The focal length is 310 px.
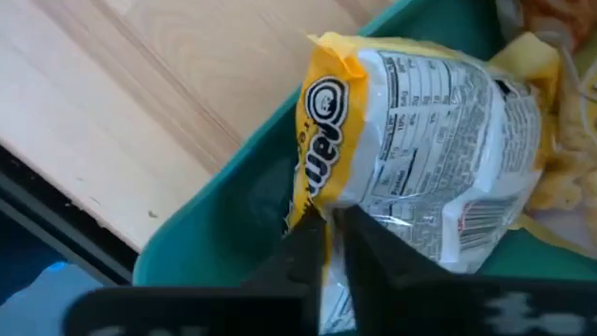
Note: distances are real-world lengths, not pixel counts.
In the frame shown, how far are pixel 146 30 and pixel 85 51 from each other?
31 millimetres

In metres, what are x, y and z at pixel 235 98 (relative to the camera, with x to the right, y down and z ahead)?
(-0.030, -0.033, 0.151)

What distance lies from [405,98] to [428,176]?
0.098 feet

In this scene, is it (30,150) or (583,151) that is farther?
(30,150)

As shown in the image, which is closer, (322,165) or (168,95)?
(322,165)

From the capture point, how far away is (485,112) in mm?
109

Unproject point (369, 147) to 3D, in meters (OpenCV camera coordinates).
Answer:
(0.021, -0.006, 0.093)

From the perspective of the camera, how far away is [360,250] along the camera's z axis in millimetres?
81

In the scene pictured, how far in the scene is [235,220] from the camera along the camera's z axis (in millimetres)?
159

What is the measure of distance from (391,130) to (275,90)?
0.073 m

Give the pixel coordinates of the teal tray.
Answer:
(225,206)

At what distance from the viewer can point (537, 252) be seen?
6.21 inches

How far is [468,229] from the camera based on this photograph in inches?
4.85

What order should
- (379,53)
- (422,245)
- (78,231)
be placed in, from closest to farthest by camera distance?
1. (379,53)
2. (422,245)
3. (78,231)

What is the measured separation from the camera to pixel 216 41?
0.468 ft

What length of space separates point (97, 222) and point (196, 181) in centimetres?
6.5

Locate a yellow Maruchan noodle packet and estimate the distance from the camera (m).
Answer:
(426, 159), 0.104 m

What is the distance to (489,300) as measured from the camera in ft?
0.114

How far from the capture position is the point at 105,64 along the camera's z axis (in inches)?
5.77
